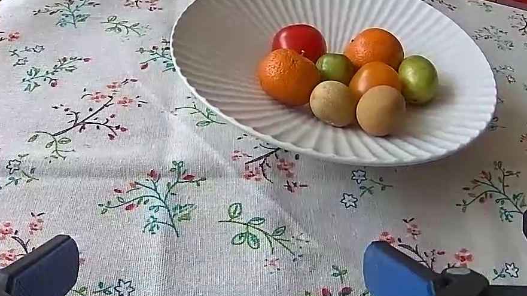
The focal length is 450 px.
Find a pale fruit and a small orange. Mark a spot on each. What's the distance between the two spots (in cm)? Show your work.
Pale fruit: at (332, 101), depth ≈ 23.9 cm
Small orange: at (289, 77), depth ≈ 24.8 cm
Offset in the image plane ≈ 2.7 cm
Depth offset = 24.8 − 23.9 = 0.9 cm
Total distance = √(offset in the image plane² + depth offset²) = √(2.7² + 0.9²) = 2.8 cm
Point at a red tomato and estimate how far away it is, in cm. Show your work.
Position in the image: (302, 39)
Opposite edges: (276, 33), (325, 47)
Apparent size = √((325 − 276)² + (47 − 33)²) = 51 px
True size ≈ 3.4 cm
Distance from the camera = focal length × true size / apparent size = 450 × 3.4 / 51 = 30.0 cm
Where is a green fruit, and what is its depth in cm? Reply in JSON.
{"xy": [419, 77], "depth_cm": 24.9}
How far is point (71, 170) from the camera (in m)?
0.244
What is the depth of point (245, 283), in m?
0.199
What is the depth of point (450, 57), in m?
0.281
